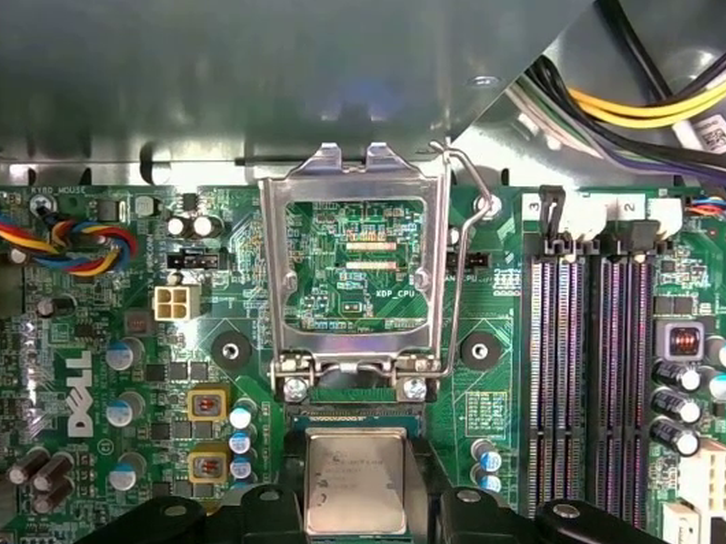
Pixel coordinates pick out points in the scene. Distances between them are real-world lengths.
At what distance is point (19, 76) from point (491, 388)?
14.1cm

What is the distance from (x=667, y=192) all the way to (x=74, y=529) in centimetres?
20.9

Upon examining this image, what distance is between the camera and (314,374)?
158 millimetres

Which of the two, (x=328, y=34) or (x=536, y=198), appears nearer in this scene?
(x=328, y=34)

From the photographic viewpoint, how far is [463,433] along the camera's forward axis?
0.543 feet

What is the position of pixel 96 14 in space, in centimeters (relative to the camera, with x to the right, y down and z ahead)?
(-3.3, -3.2, 6.6)

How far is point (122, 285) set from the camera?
159 millimetres

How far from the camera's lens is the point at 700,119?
17.7 cm

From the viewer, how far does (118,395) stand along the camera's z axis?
160mm

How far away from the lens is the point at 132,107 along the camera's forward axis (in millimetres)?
108

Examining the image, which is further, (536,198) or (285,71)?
(536,198)

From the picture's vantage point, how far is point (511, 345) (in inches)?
6.51

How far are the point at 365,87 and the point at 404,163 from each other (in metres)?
0.040

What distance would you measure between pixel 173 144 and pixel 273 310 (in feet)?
0.172

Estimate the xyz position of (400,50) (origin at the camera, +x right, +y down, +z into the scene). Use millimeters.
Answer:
(5, -33, 81)

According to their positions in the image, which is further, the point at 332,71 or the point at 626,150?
the point at 626,150

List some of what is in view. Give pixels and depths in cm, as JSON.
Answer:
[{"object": "cpu", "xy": [356, 473], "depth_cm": 15.7}]

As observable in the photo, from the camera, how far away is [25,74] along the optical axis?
0.087 metres
